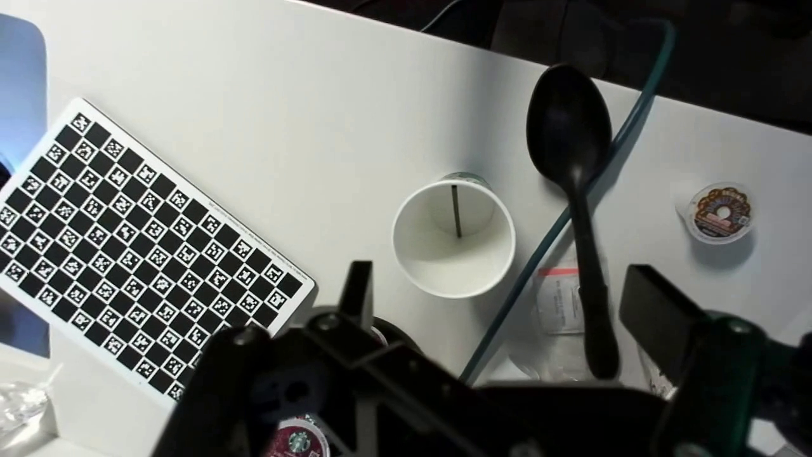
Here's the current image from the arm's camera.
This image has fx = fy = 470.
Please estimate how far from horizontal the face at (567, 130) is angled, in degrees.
14°.
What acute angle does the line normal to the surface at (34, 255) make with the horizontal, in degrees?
72°.
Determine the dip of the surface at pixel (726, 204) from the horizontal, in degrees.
2°.
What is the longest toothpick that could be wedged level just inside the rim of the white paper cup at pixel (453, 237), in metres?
0.080 m.
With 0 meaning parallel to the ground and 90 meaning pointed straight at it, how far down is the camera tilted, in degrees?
70°.
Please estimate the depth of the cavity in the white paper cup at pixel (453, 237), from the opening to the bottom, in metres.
0.103 m.
